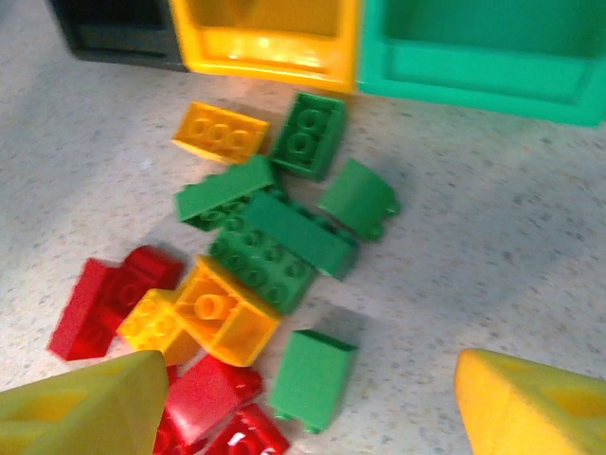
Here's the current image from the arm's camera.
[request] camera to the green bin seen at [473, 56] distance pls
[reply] 178 mm
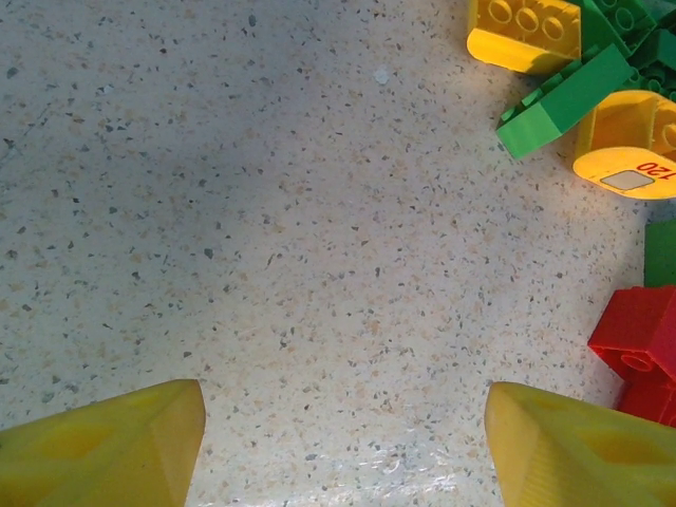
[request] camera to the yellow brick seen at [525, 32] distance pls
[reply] 200 mm
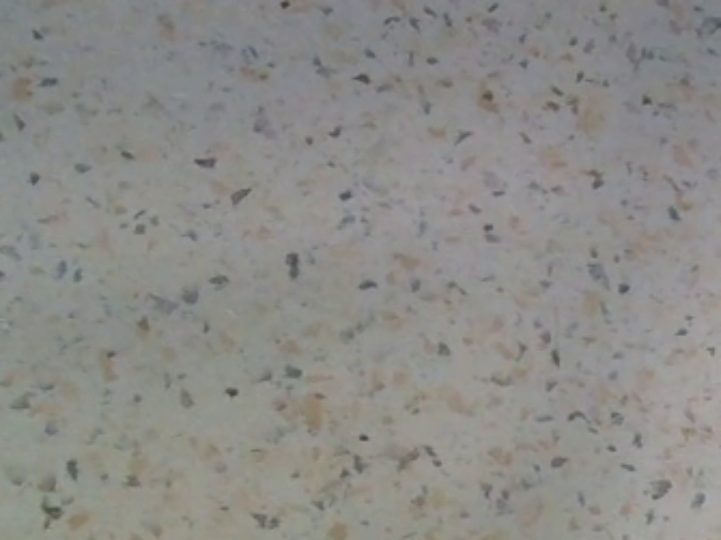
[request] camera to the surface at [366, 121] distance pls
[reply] 150 mm
